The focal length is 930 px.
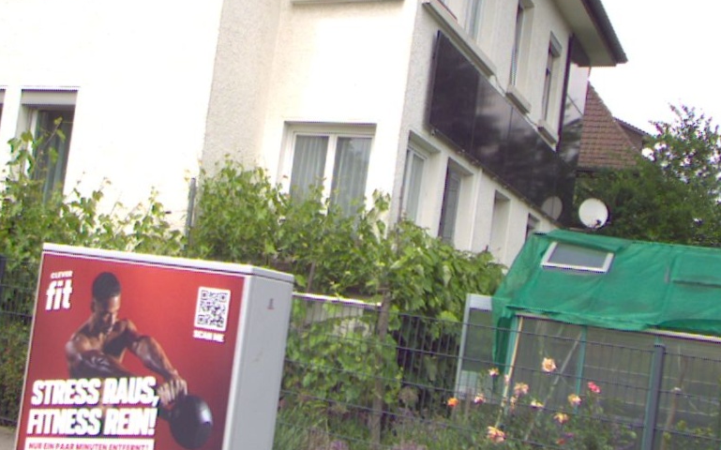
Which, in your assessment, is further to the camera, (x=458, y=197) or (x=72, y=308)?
(x=458, y=197)

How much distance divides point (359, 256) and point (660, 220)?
13229 mm

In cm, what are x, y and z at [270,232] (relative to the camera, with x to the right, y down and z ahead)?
(-107, 9, 1086)

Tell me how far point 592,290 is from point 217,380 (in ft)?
21.4

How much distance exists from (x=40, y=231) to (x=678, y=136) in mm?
18583

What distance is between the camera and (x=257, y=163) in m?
11.5

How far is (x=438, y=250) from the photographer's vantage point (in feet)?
38.1

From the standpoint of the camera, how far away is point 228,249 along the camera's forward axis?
33.4 ft

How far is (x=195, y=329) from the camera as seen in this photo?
11.4 ft

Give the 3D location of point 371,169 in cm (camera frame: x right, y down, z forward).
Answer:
(11, -64, 1119)

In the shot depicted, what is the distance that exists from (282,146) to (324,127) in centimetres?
57

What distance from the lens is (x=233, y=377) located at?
3.35 metres

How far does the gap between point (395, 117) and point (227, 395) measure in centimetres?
791

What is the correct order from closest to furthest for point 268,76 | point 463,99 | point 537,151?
point 268,76
point 463,99
point 537,151

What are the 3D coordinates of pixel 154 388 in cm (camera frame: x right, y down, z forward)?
(-80, 61, 350)

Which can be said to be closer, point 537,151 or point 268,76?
point 268,76

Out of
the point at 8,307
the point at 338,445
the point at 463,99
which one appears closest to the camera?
the point at 338,445

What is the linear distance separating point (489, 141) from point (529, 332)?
4.97 meters

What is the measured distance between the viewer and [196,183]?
33.3 ft

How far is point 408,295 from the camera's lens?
10564 millimetres

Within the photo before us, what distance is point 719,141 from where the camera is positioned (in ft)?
72.7

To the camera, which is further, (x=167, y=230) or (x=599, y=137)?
(x=599, y=137)

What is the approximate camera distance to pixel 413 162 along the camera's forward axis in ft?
38.7
